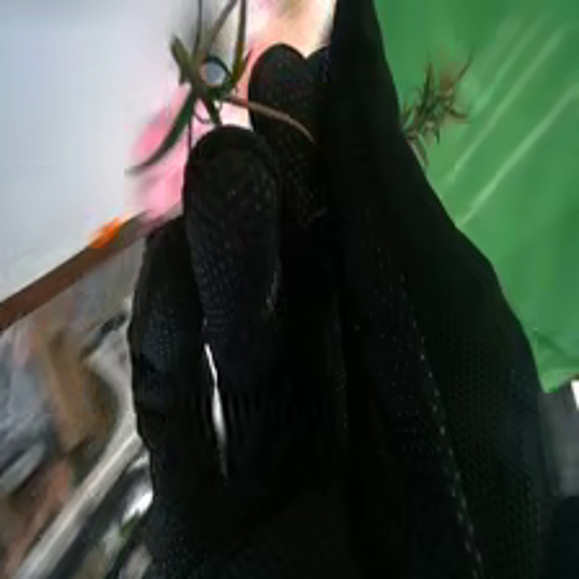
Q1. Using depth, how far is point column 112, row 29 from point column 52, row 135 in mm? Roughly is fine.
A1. Roughly 48 millimetres.

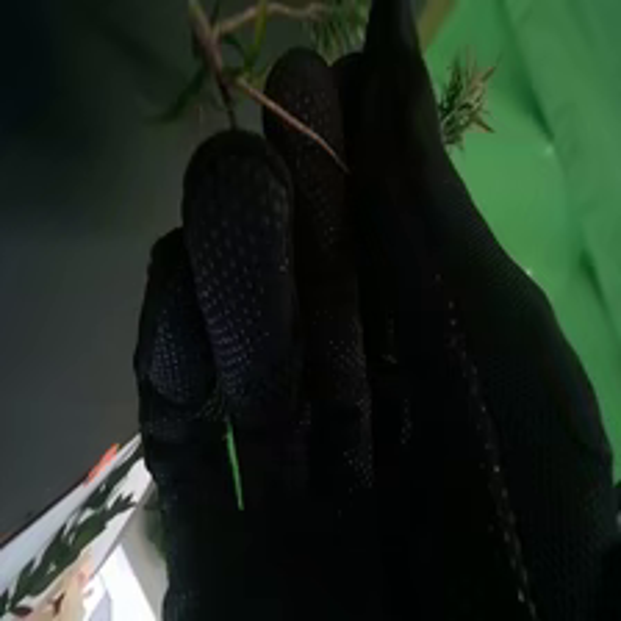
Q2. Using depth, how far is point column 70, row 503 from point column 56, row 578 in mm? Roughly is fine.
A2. Roughly 88 millimetres.

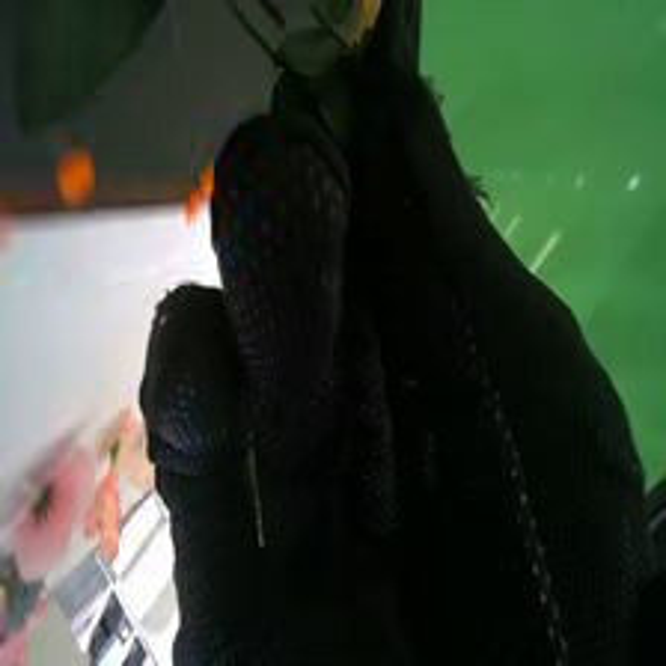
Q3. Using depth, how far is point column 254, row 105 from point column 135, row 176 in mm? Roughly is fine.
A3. Roughly 80 millimetres.

